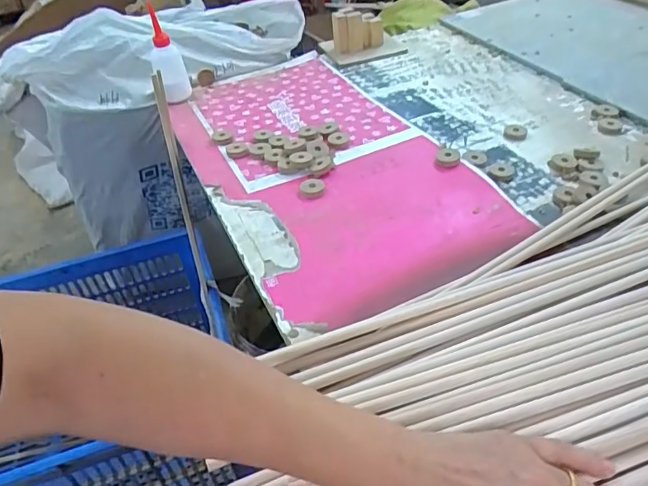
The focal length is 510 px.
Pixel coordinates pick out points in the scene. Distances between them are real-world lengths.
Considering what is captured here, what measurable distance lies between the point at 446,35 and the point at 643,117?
443 mm

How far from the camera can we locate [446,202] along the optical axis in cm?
67.2

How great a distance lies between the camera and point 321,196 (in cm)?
70.1

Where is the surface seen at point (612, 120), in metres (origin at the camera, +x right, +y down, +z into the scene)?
(0.446, -0.189, 0.789)

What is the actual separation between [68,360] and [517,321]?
365 mm

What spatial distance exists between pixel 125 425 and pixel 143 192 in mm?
941

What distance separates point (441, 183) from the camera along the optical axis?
27.55 inches

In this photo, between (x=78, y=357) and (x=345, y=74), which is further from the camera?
(x=345, y=74)

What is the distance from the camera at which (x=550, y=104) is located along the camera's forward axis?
2.782 feet

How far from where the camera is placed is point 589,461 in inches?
13.66

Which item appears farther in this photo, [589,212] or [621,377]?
[589,212]

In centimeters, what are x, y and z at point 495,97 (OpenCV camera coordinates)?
(29.7, -25.1, 88.0)

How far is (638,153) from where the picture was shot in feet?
2.375

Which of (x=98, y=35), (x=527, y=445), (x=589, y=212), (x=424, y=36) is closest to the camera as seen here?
(x=527, y=445)

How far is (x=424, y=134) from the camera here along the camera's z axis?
2.615ft

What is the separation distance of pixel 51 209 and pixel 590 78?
1731mm

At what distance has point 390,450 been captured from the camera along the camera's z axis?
31.1cm

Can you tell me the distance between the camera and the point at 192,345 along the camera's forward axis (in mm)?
309

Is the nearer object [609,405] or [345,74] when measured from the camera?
[609,405]

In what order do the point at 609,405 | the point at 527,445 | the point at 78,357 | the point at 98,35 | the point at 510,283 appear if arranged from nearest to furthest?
1. the point at 78,357
2. the point at 527,445
3. the point at 609,405
4. the point at 510,283
5. the point at 98,35

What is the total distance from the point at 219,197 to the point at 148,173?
46.8cm

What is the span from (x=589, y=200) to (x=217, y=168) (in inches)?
20.23

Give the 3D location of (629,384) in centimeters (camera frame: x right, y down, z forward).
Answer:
(23.7, 11.0, 39.7)
